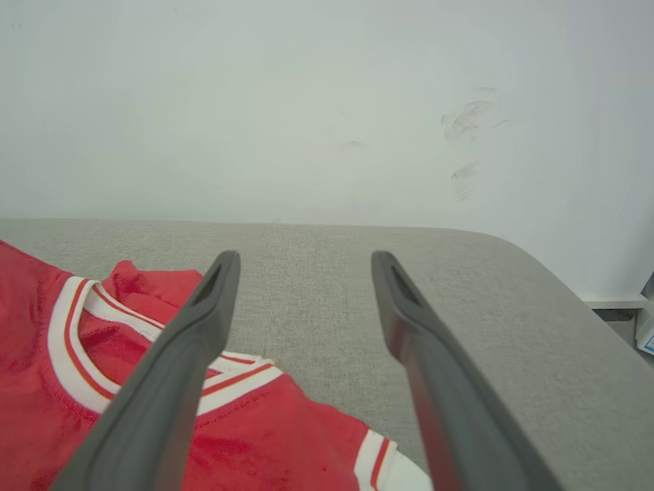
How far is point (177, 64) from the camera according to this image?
501 mm

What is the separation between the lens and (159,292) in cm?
24.4

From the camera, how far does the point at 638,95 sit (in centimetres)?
57.8

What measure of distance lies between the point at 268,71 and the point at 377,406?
50.2 cm

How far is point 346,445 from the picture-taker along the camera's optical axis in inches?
7.46

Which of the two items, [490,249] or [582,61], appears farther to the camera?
[582,61]

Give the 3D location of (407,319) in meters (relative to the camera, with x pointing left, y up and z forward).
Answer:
(-0.019, -0.018, 0.082)

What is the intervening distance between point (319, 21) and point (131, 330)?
500 mm

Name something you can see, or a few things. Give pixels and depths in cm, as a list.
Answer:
- white wall [278,101]: 54.1 cm
- garment [4,354]: 16.5 cm

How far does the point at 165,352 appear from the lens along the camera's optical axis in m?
0.070

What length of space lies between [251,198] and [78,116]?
322 mm

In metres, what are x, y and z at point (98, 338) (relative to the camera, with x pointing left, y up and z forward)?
(0.138, -0.056, 0.189)

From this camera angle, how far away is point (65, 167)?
0.563 metres

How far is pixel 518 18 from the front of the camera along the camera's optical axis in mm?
508

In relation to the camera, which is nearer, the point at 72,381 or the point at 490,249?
the point at 72,381

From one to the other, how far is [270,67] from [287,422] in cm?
51.3

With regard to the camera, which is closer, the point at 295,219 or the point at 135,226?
the point at 135,226

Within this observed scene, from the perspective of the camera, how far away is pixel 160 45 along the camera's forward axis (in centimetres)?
48.6
